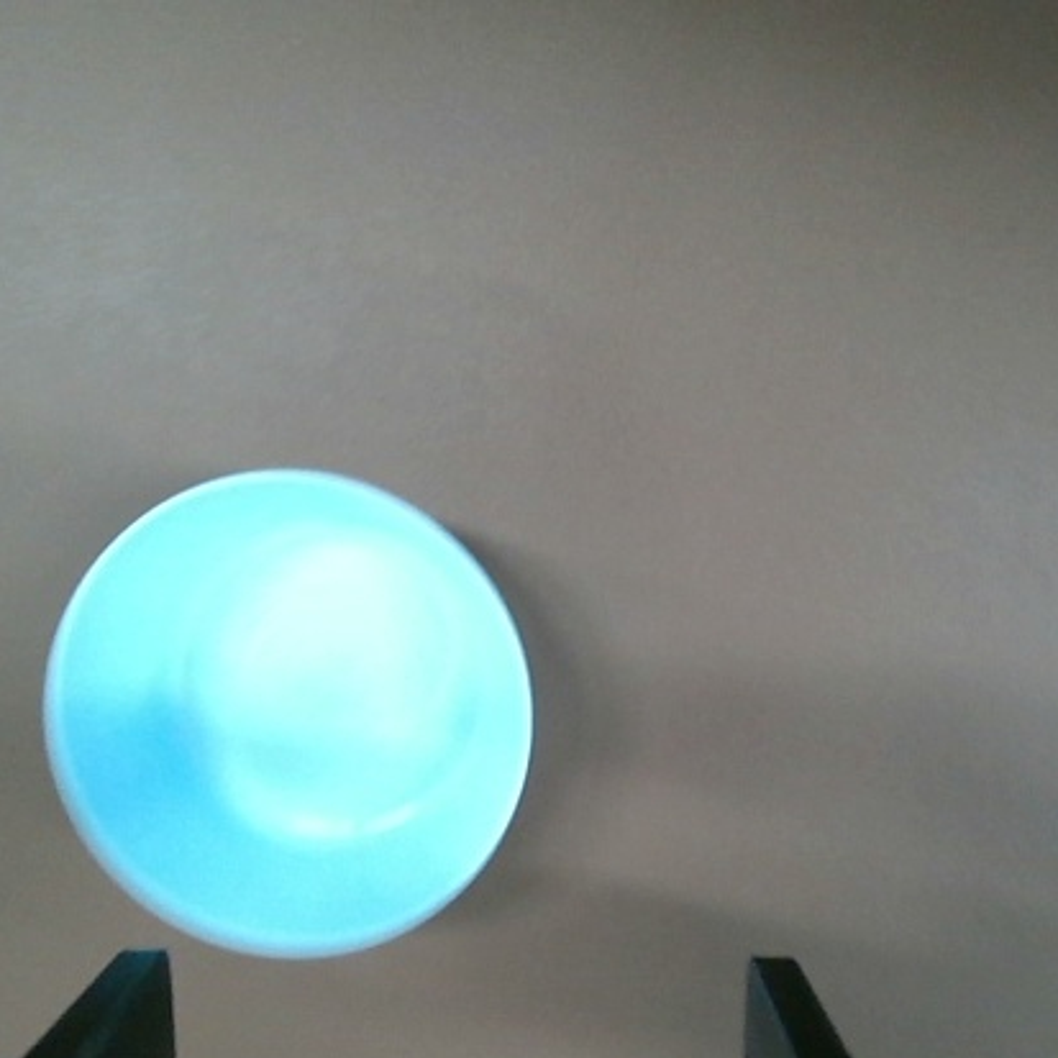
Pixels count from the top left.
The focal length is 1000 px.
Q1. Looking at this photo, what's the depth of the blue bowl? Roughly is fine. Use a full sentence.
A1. The camera sees the blue bowl at a depth of 28 centimetres.

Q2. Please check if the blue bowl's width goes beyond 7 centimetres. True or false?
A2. True.

